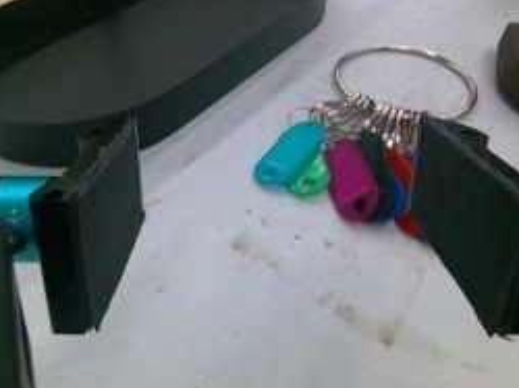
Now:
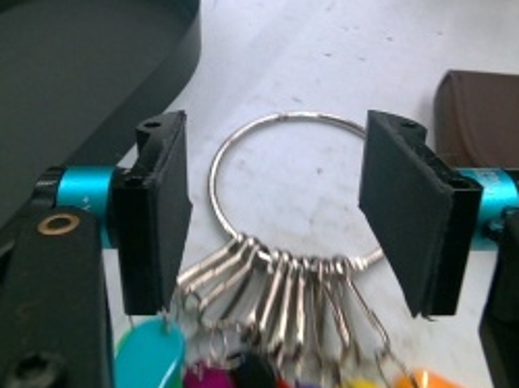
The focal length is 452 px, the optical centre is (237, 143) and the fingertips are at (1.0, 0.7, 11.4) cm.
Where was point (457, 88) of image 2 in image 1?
[515, 33]
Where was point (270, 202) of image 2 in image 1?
[376, 87]
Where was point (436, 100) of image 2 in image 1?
[499, 44]
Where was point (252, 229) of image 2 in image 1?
[364, 96]
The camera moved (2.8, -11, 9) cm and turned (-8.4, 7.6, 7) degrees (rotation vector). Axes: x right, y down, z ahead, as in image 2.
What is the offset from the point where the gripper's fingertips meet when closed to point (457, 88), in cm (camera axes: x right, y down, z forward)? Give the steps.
Match in image 1: (515, 33)
Lens distortion: small
Without the rotation = (515, 33) rotated by (8.4, -7.6, -7) degrees = (431, -60)
Shift in y = -60 - 88 = -148 px
Pixels from centre = -60 - 143 = -203 px
Depth = (focal length * move down - pixels from centre * move ahead) / shift = (452 * (-11) - (-203) * 9) / (-148) = (-4972 - (-1827)) / (-148) = -3145 / (-148) = 21.2 cm
Right of the camera = (x - centre x) * depth / focal length = (457 - 237) * 21.2 / 452 = 10.3 cm
Down from the camera = (y - centre y) * depth / focal length = (88 - 143) * 21.2 / 452 = -2.6 cm
Offset = (right, down, depth) - fingertips = (10.3, -2.6, 21.2) - (1.0, 0.7, 11.4) = (9.3, -3.3, 9.8) cm
Is that point where the fingertips would close? no
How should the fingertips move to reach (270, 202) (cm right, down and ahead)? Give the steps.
Match in image 1: (376, 87)
Lens distortion: small
Without the rotation = (376, 87) rotated by (8.4, -7.6, -7) degrees = (304, 8)
Shift in y = 8 - 202 = -194 px
Pixels from centre = 8 - 143 = -135 px
Depth = (focal length * move down - pixels from centre * move ahead) / shift = (452 * (-11) - (-135) * 9) / (-194) = (-4972 - (-1215)) / (-194) = -3757 / (-194) = 19.4 cm
Right of the camera = (x - centre x) * depth / focal length = (270 - 237) * 19.4 / 452 = 1.4 cm
Down from the camera = (y - centre y) * depth / focal length = (202 - 143) * 19.4 / 452 = 2.5 cm
Offset = (right, down, depth) - fingertips = (1.4, 2.5, 19.4) - (1.0, 0.7, 11.4) = (0.4, 1.8, 8.0) cm
Is that point where the fingertips would close? no
